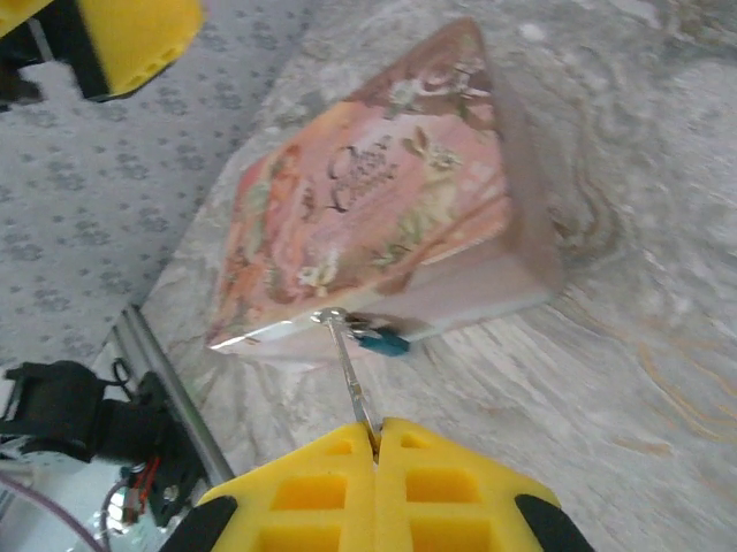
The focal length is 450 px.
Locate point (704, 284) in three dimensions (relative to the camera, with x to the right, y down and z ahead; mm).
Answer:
(163, 4, 217)

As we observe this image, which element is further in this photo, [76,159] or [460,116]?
[76,159]

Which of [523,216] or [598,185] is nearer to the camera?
[523,216]

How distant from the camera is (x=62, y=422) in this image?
0.385 meters

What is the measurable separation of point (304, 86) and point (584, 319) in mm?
508

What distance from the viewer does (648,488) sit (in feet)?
0.657

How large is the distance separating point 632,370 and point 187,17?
0.931 feet

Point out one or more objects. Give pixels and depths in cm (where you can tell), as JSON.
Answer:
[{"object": "padlock", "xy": [386, 340], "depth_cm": 29.6}, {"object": "key", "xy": [351, 381]}, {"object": "marble table", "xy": [645, 289], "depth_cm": 23.4}, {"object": "pink box", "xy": [380, 196], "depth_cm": 27.1}]

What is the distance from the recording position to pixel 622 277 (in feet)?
0.800

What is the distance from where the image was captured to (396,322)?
0.286 meters

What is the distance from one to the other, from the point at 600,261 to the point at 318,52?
20.67 inches

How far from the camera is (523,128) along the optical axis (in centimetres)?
29.9

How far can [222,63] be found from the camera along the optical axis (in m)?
0.699

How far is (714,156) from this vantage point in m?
0.237

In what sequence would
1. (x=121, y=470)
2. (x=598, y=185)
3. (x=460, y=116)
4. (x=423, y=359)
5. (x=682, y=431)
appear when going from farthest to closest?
(x=121, y=470)
(x=423, y=359)
(x=598, y=185)
(x=460, y=116)
(x=682, y=431)

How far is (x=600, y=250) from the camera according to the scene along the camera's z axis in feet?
0.847

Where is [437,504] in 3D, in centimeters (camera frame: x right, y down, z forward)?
(0.9, 3.2, 6.2)

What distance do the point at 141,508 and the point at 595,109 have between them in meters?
0.531
